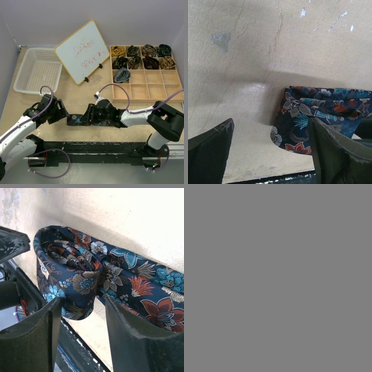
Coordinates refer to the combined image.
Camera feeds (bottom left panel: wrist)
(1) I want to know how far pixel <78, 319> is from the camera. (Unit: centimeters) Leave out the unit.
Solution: 15.2
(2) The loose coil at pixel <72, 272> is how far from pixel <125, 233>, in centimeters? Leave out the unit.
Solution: 6.0
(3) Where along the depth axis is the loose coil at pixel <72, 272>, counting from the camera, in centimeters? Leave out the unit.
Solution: 13.1
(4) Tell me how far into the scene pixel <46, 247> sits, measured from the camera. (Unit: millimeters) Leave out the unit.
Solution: 164
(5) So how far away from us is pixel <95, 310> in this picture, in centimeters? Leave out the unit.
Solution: 20.8
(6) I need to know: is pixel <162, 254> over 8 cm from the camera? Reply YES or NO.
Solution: YES
